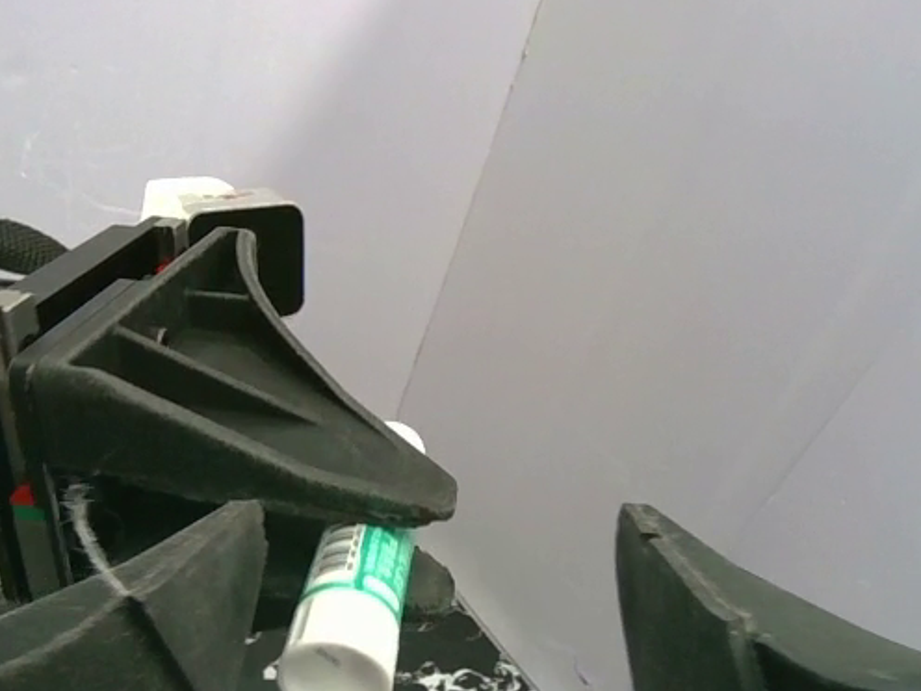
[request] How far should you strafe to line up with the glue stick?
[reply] Left 1.5 centimeters
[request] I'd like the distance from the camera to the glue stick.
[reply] About 13.3 centimeters
